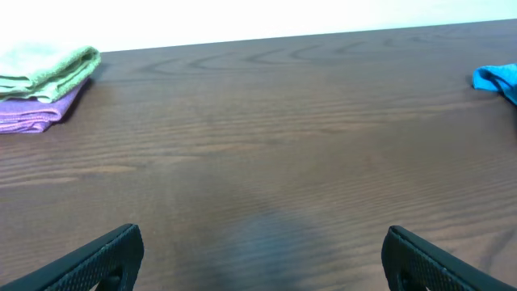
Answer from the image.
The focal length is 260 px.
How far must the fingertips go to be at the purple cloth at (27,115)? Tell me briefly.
About 39.8 centimetres.

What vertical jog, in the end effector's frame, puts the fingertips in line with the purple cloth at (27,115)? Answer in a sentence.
Go 4.2 centimetres down.

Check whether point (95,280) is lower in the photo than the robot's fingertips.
Yes.

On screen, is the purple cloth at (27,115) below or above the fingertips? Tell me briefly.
The purple cloth at (27,115) appears above the fingertips in the 2D image.

